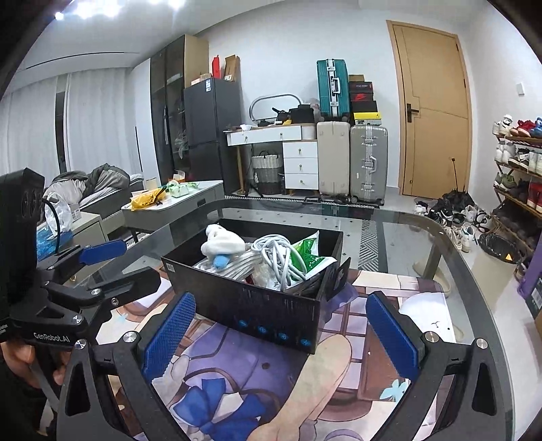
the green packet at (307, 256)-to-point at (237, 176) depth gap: 7 feet
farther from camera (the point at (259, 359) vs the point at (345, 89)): the point at (345, 89)
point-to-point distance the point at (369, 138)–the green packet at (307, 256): 6 feet
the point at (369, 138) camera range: 5 feet
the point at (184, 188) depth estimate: 4 feet
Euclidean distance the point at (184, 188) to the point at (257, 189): 4 feet
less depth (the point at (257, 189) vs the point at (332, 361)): the point at (332, 361)
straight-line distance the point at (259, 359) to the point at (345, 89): 7 feet
